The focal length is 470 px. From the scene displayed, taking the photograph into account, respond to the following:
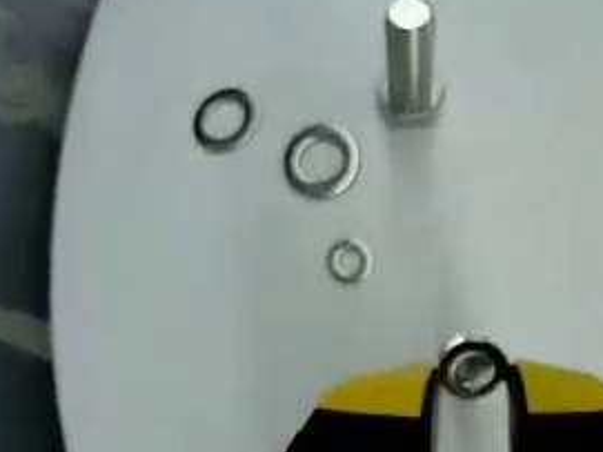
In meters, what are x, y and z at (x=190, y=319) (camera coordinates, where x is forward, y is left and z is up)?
(0.214, 0.053, -0.043)

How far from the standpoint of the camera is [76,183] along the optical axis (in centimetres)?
25.2

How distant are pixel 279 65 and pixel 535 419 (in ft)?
0.688

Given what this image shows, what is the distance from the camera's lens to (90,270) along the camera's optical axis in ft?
0.771

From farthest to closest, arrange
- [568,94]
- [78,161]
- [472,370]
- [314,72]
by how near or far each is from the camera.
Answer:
[78,161]
[314,72]
[568,94]
[472,370]

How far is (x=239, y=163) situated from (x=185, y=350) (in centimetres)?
9.1

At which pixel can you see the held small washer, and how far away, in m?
(475,366), 0.125 m

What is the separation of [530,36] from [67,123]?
0.905ft

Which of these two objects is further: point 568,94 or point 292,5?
point 292,5

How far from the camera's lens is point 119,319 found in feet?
0.733

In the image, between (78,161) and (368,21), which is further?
(78,161)

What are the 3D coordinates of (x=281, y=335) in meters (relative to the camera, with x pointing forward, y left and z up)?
(0.201, 0.010, -0.047)

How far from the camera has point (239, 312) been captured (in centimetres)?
20.9

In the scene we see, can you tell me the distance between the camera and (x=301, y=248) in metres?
0.209

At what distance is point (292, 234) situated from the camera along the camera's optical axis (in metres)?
0.212

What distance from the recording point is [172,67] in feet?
0.839

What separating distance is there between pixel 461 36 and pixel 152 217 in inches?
7.21

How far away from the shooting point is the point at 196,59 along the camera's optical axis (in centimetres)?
25.3
